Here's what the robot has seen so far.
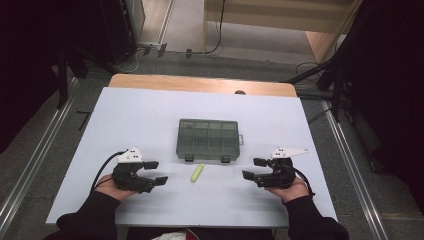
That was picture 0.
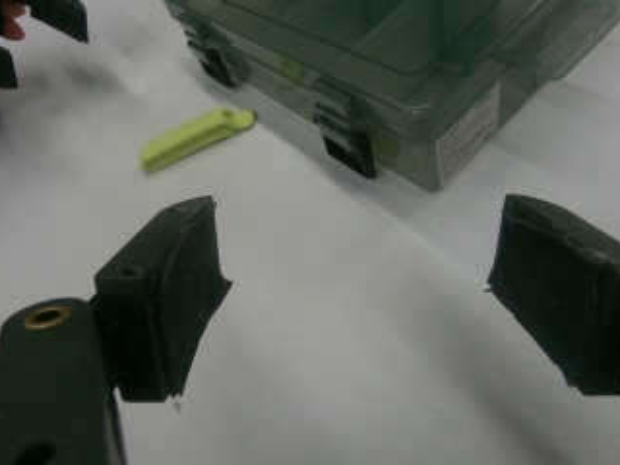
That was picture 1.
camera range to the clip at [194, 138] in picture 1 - 9 inches
